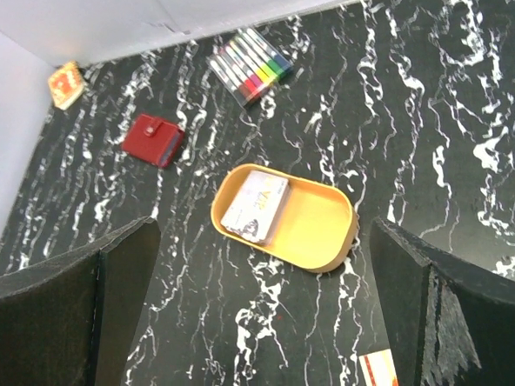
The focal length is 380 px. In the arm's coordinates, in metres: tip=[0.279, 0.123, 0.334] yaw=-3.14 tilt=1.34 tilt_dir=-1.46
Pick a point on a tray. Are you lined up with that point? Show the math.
Tray: pixel (312, 230)
Spot straight below the gripper: (393, 311)
Error right in the picture ≈ -0.087 m
Error up in the picture ≈ 0.103 m
Picture right, in the arm's axes = (cos(yaw), sin(yaw)) = (cos(-3.14), sin(-3.14)) = (-1.000, -0.002)
Picture up, in the arm's axes = (-sin(yaw), cos(yaw)) = (0.002, -1.000)
Move = error right · picture right + error up · picture up = -0.087 · (-1.000, -0.002) + 0.103 · (0.002, -1.000) = (0.087, -0.103) m
New position = tip + move = (0.279, 0.123) + (0.087, -0.103) = (0.366, 0.020) m
Length of the move = √(0.087² + (-0.103)²) = 0.135 m
Lined up (within 0.02 m)? 0.135 ≥ 0.02, so no
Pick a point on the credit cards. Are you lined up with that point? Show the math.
Credit cards: pixel (253, 205)
Spot straight below the gripper: (393, 311)
Error right in the picture ≈ -0.158 m
Error up in the picture ≈ 0.139 m
Picture right, in the arm's axes = (cos(yaw), sin(yaw)) = (cos(-3.14), sin(-3.14)) = (-1.000, -0.002)
Picture up, in the arm's axes = (-sin(yaw), cos(yaw)) = (0.002, -1.000)
Move = error right · picture right + error up · picture up = -0.158 · (-1.000, -0.002) + 0.139 · (0.002, -1.000) = (0.158, -0.139) m
New position = tip + move = (0.279, 0.123) + (0.158, -0.139) = (0.437, -0.016) m
Length of the move = √(0.158² + (-0.139)²) = 0.210 m
Lined up (within 0.02 m)? 0.210 ≥ 0.02, so no
